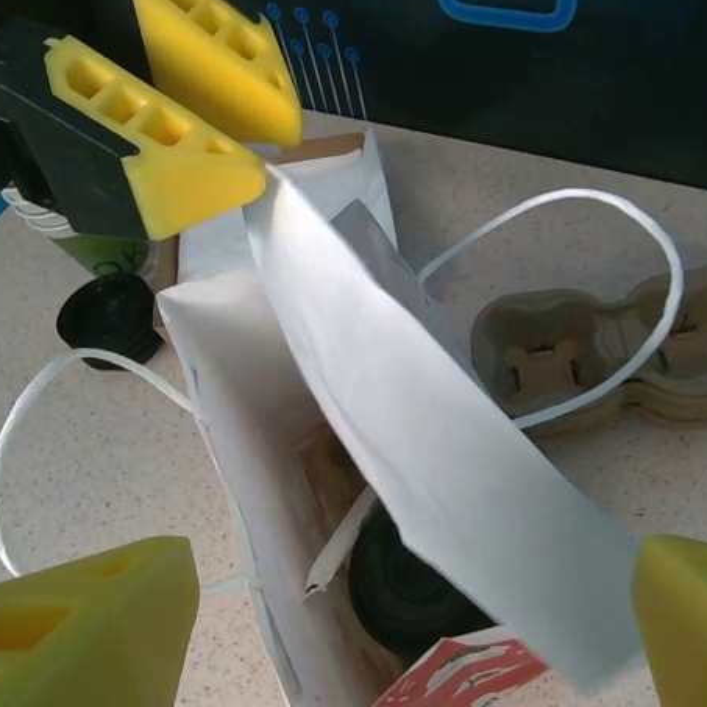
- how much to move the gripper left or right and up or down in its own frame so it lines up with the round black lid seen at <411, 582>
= Right 0.1 centimeters / down 18.2 centimeters
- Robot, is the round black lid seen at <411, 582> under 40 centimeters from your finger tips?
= Yes
